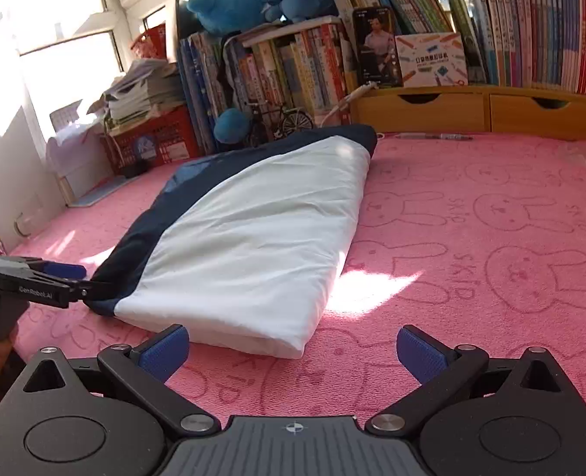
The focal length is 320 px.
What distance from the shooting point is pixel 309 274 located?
0.21m

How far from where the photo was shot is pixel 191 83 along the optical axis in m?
0.65

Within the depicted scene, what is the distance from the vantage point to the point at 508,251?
22.5 centimetres

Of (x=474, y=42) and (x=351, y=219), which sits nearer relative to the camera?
(x=351, y=219)

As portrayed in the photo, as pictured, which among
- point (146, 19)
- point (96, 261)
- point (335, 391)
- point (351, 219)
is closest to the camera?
point (335, 391)

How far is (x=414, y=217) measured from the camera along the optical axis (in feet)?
0.99

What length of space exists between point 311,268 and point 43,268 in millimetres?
306

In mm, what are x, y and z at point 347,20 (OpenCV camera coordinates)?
(105, -425, 525)

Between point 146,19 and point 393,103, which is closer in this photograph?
point 393,103

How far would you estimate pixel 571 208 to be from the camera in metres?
0.25

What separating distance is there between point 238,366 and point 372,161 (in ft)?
1.19

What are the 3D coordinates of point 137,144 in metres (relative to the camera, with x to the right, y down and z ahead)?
(-0.424, -0.258, 0.792)

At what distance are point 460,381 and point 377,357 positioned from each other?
11.7 centimetres

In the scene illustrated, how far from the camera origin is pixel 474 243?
244 mm

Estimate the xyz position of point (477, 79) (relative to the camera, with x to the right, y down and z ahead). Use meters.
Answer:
(0.331, -0.290, 0.468)

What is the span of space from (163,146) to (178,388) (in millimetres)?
709

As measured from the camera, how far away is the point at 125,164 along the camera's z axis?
84.4 cm

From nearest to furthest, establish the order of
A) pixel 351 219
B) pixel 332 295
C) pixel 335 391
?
pixel 335 391, pixel 332 295, pixel 351 219

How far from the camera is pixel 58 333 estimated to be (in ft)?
0.86

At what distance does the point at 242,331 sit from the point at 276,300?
28 mm

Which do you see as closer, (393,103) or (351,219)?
(351,219)

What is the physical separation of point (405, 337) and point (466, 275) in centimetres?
13.1

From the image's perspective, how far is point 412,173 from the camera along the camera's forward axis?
0.39 meters
